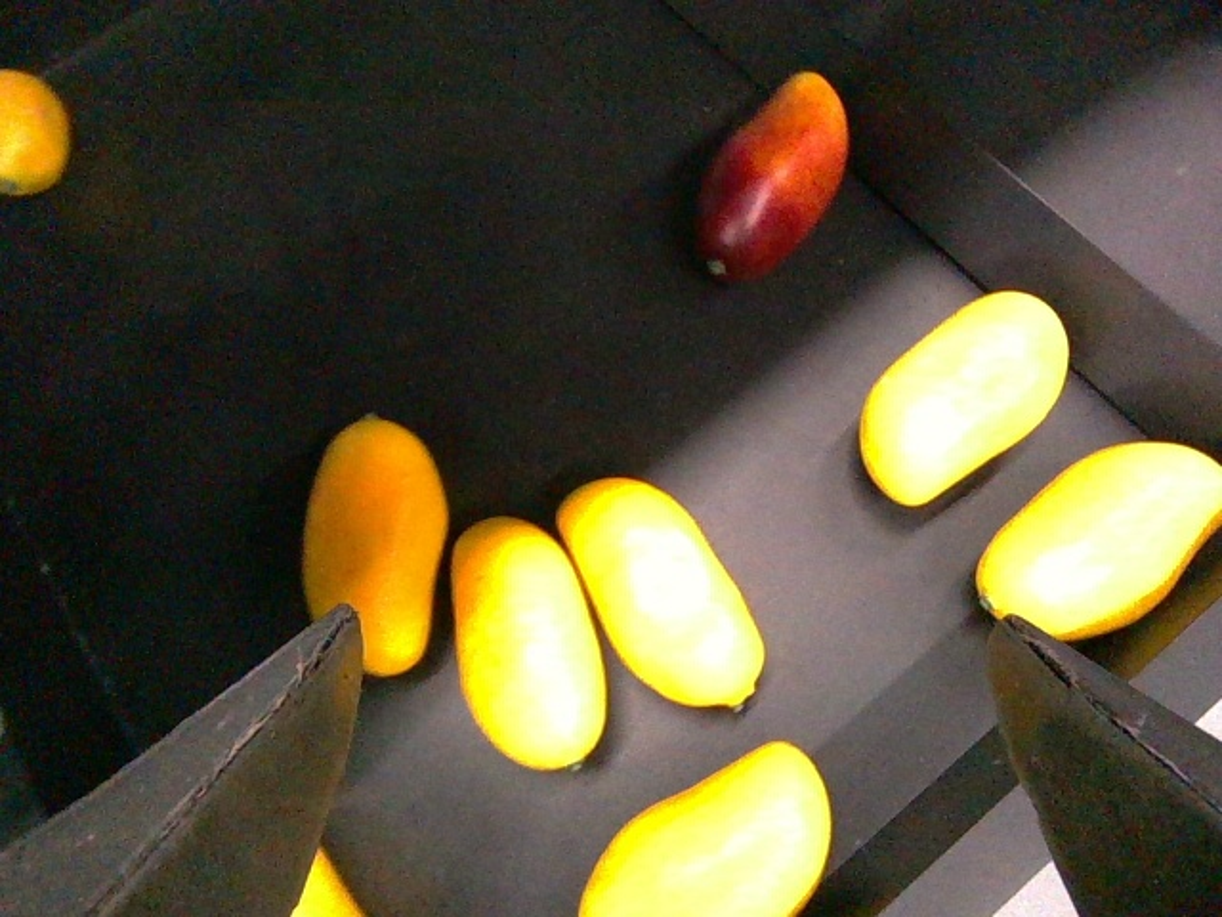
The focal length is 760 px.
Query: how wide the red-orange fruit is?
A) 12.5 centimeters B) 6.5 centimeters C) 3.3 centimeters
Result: B) 6.5 centimeters
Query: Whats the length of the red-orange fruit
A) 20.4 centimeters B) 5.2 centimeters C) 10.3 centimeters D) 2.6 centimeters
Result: C) 10.3 centimeters
